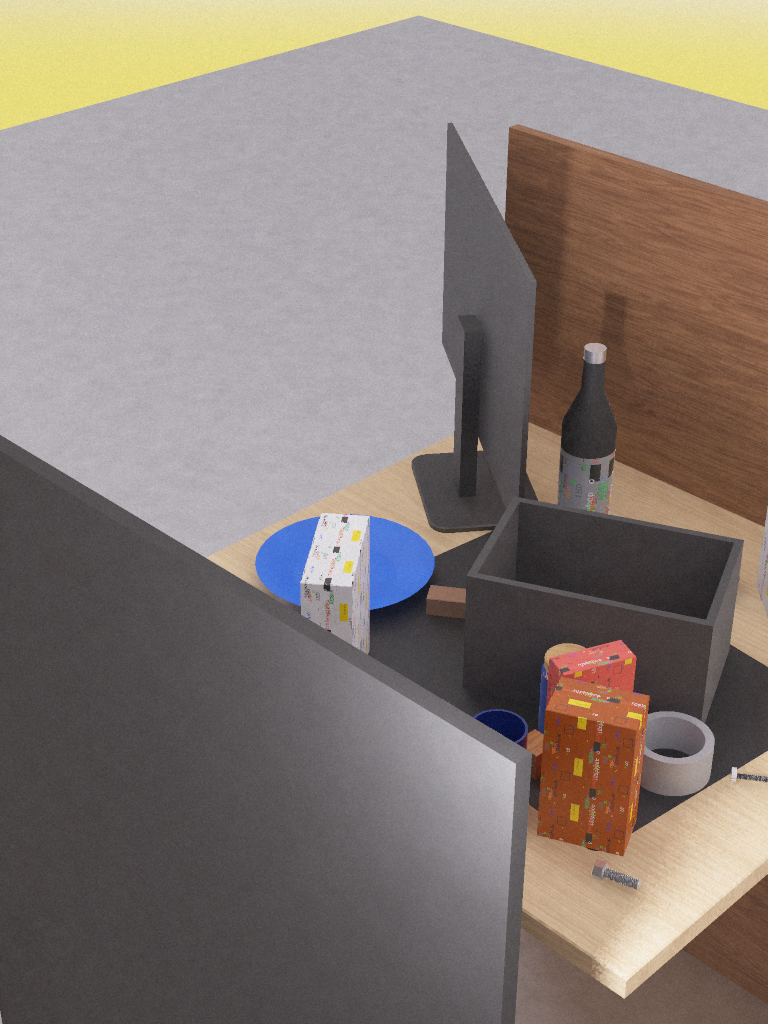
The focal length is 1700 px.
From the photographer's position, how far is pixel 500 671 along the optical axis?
2112 millimetres

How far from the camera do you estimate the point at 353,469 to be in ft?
14.400

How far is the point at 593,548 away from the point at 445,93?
5.164 m

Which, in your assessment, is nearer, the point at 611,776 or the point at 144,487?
the point at 611,776

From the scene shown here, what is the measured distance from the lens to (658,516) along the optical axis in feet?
8.212

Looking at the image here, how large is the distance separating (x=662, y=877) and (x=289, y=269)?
386.3cm

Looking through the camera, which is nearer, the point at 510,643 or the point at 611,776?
the point at 611,776

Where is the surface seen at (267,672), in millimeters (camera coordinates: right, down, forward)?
(-110, 151, 1604)

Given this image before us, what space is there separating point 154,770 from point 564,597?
0.528 m

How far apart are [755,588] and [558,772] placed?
0.608 m

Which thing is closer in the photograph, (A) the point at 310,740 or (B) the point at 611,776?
(A) the point at 310,740

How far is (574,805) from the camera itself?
6.147 feet

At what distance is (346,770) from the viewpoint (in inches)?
61.78

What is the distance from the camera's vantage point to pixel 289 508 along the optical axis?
422.2 centimetres

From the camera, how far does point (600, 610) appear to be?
2014 mm

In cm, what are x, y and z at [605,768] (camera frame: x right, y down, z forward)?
(23.8, 27.6, 183.3)

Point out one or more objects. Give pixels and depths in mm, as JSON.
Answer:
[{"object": "bottle", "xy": [588, 440], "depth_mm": 2329}, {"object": "monitor", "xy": [483, 359], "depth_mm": 2401}]

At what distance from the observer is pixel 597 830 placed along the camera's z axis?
188.0 cm
